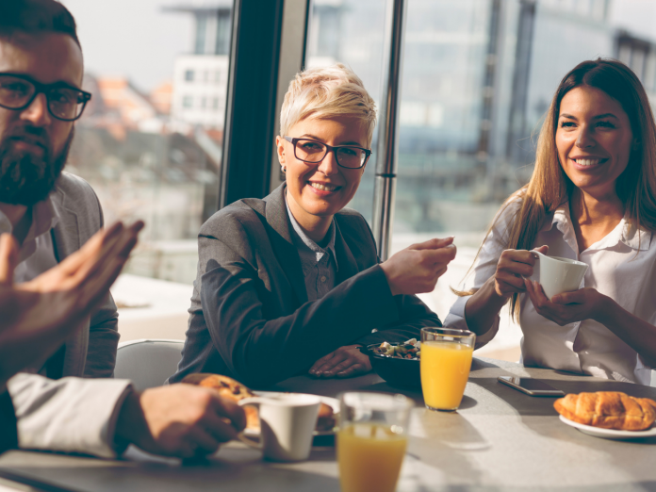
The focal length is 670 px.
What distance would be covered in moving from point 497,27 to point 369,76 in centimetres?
482

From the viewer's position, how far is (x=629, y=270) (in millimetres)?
1699

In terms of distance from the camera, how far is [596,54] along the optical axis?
1971 mm

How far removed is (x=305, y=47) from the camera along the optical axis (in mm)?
2413

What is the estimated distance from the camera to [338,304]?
1.22m

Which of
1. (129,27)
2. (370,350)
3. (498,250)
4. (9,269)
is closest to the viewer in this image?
(9,269)

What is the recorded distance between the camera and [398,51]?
2311 millimetres

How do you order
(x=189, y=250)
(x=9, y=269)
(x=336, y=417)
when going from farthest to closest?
(x=189, y=250) > (x=336, y=417) > (x=9, y=269)

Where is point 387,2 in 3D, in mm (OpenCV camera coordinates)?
(206, -839, 2316)

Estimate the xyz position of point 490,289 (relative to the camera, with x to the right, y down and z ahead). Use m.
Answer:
(0.39, 0.11, 1.64)

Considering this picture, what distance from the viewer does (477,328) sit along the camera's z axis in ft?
5.54

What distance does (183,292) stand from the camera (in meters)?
2.99

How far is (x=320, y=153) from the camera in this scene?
1.51 meters

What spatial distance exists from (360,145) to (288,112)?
185 mm

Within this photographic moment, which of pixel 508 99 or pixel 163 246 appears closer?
pixel 163 246

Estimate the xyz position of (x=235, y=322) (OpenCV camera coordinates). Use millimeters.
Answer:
(-178, 147, 1288)

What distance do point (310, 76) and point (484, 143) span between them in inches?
252

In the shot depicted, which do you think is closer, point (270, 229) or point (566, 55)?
point (270, 229)

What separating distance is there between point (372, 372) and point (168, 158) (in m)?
1.73

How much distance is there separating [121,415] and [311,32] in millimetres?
1875

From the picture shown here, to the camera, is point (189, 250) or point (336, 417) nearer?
point (336, 417)

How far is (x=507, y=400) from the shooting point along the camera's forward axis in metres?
1.28

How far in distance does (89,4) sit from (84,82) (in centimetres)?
126
